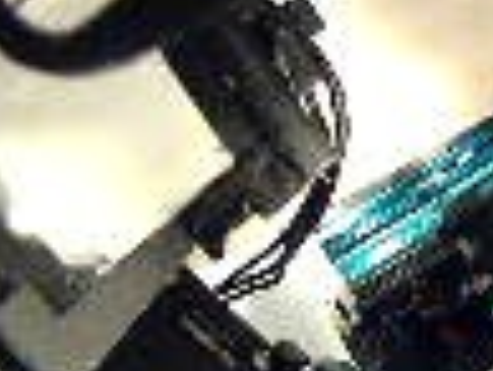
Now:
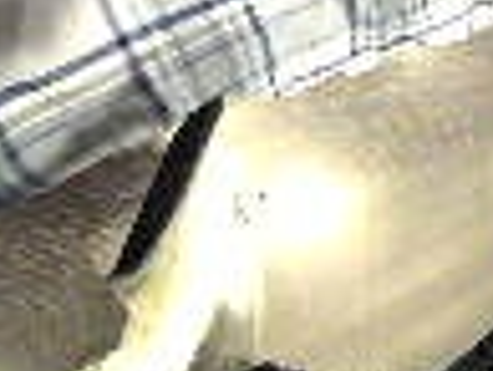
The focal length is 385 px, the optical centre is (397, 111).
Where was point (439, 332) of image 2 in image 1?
[426, 95]
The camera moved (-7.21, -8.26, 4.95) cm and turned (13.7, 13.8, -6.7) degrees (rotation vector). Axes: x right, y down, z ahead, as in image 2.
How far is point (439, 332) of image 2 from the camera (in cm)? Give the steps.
Match in image 1: (426, 95)
Lens distortion: too large to triangulate
Estimated depth ≈ 21.2 cm
